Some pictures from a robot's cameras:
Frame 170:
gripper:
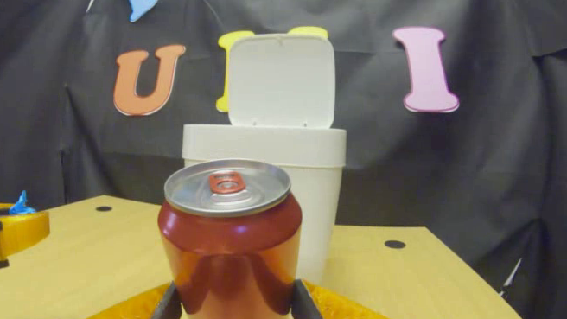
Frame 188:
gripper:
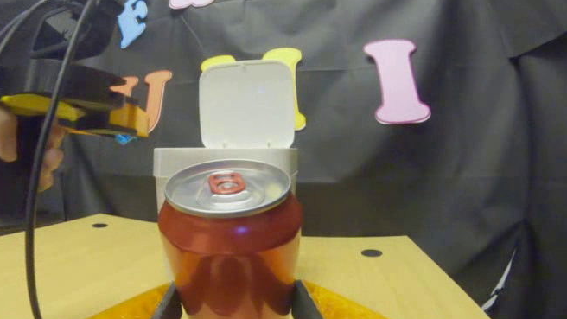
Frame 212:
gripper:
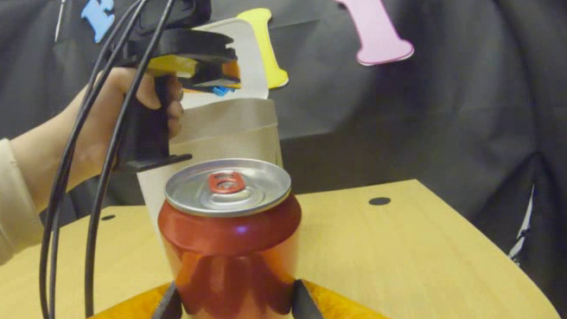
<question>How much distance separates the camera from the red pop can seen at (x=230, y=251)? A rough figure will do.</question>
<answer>95 mm.</answer>
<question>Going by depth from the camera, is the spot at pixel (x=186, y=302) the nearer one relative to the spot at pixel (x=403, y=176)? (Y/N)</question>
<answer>Y.</answer>
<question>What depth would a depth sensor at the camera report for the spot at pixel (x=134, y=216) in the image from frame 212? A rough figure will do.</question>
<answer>770 mm.</answer>
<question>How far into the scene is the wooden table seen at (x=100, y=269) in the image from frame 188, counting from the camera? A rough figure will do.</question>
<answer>459 mm.</answer>
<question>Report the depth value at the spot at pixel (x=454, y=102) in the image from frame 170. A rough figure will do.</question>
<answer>635 mm.</answer>
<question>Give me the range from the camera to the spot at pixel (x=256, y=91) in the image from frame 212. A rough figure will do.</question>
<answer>473 mm.</answer>
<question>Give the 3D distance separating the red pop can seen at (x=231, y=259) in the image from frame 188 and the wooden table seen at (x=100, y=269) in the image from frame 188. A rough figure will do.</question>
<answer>570 mm.</answer>
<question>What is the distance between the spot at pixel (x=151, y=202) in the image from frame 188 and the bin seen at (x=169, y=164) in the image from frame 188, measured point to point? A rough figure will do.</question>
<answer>643 mm.</answer>
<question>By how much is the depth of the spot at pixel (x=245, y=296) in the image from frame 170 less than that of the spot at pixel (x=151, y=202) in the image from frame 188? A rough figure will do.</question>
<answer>782 mm.</answer>
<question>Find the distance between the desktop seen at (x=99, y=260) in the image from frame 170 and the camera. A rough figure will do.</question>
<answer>425 mm.</answer>
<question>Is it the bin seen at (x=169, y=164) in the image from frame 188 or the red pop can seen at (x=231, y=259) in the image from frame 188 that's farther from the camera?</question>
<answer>The bin.</answer>
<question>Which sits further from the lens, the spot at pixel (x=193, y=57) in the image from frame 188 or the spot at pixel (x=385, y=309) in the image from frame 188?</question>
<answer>The spot at pixel (x=193, y=57) in the image from frame 188.</answer>
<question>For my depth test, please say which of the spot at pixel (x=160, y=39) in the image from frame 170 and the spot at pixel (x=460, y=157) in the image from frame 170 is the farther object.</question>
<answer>The spot at pixel (x=160, y=39) in the image from frame 170.</answer>
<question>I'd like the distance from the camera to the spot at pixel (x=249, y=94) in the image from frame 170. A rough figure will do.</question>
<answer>471 mm.</answer>
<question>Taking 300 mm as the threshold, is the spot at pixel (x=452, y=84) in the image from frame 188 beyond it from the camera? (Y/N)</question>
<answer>Y.</answer>
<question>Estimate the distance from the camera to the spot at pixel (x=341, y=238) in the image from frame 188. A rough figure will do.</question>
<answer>769 mm.</answer>
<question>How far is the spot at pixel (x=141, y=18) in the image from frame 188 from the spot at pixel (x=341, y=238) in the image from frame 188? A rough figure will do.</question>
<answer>1258 mm.</answer>
